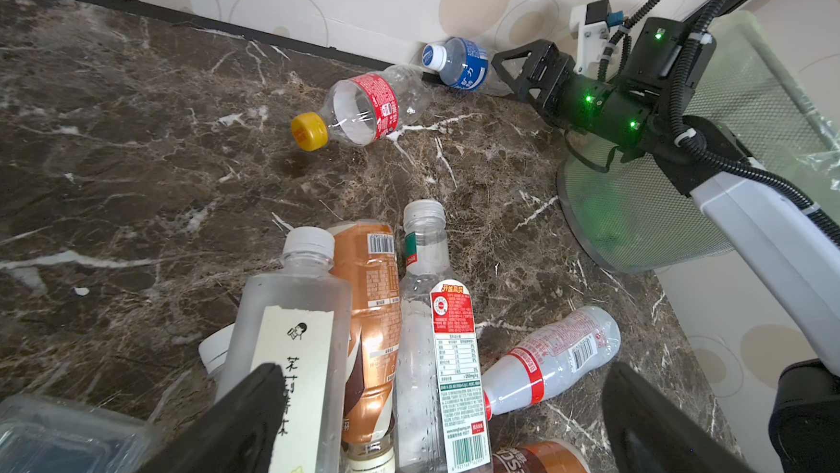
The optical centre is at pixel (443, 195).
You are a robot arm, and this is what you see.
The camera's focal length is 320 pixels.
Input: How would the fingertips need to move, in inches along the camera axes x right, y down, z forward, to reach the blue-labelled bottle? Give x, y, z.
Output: 1.1, -8.9, 14.0
